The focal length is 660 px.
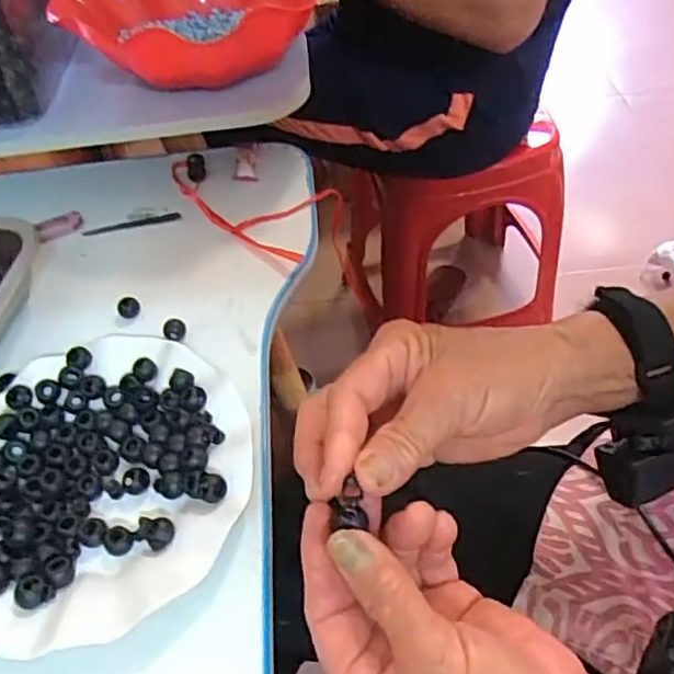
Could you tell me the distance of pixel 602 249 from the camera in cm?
195.8

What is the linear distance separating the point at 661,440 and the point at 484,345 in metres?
0.102

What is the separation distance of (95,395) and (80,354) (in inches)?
1.13

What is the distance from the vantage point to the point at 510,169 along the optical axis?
0.906m

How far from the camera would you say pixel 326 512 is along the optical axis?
0.951 ft

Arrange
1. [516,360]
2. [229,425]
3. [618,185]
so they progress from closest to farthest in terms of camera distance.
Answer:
[516,360]
[229,425]
[618,185]

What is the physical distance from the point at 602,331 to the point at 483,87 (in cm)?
50.2

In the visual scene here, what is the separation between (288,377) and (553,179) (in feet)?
1.548

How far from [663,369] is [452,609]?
157 millimetres

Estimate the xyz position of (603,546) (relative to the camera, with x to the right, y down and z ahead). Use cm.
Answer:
(16.5, 13.0, 41.3)

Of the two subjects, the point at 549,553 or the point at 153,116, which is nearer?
the point at 549,553

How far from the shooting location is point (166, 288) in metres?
0.498

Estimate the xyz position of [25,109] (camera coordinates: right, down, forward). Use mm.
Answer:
(-243, -178, 513)

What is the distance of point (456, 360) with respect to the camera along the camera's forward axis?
0.303 metres

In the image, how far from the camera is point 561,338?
317mm

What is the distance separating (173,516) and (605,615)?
25.7 cm

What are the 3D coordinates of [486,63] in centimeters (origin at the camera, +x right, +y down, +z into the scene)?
(16.2, -29.8, 71.1)

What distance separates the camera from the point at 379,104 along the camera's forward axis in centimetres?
76.9

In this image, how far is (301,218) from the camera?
0.537 m

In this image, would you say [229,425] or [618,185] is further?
[618,185]

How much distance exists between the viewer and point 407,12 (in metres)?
0.634

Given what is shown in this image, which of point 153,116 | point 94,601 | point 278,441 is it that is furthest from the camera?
point 278,441

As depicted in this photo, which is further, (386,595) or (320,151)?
(320,151)
